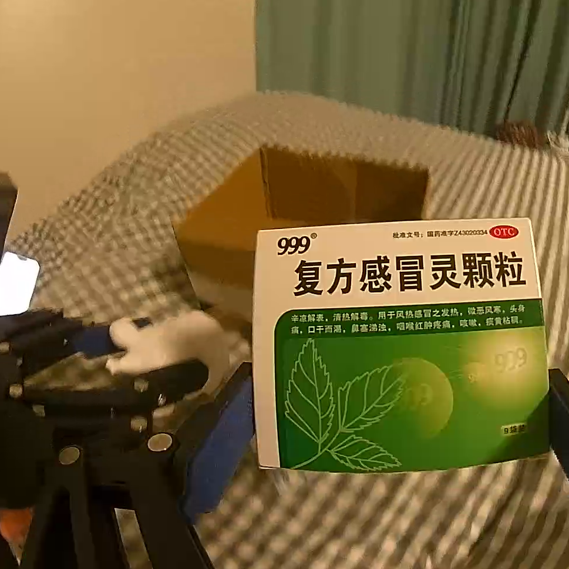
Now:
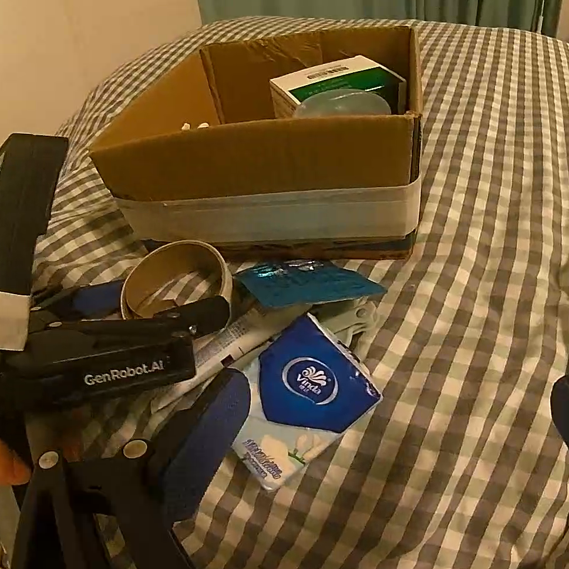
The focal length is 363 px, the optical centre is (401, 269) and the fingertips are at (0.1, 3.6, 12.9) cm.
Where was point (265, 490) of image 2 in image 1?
[277, 493]
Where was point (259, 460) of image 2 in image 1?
[277, 471]
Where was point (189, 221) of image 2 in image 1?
[241, 298]
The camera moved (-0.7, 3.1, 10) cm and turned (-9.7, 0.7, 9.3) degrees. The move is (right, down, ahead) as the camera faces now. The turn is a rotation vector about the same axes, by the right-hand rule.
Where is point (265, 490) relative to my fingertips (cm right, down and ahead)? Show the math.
Match in image 1: (277, 493)
Lens distortion: too large to triangulate
Depth by eye ≈ 14.2 cm
Right of the camera ≈ -6.6 cm
Down from the camera ≈ 10.7 cm
From the fingertips = (right, down, depth) − fingertips = (-6.6, 10.7, 14.2) − (0.1, 3.6, 12.9) = (-6.7, 7.1, 1.3) cm
If I closed now, would that point be between the fingertips? no
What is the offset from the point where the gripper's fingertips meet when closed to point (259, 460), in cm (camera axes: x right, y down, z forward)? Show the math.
Match in image 1: (277, 471)
Lens distortion: large, but it has little effect on this depth
With the camera's turn undone = (277, 471) rotated by (9.7, -0.7, -9.3) degrees = (309, 413)
Shift in x = 309 − 259 = 50 px
Pixels from centre = 309 − 401 = -92 px
Depth = (focal length × move right − pixels from centre × move ahead) / shift = (363 × (-0.7) − (-92) × 10) / 50 = (-254.1 − (-920)) / 50 = 665.9 / 50 = 13.3 cm
Right of the camera ≈ -6.2 cm
Down from the camera ≈ 8.3 cm
From the fingertips = (right, down, depth) − fingertips = (-6.2, 8.3, 13.3) − (0.1, 3.6, 12.9) = (-6.3, 4.7, 0.4) cm
If I closed now, would that point be between the fingertips? no
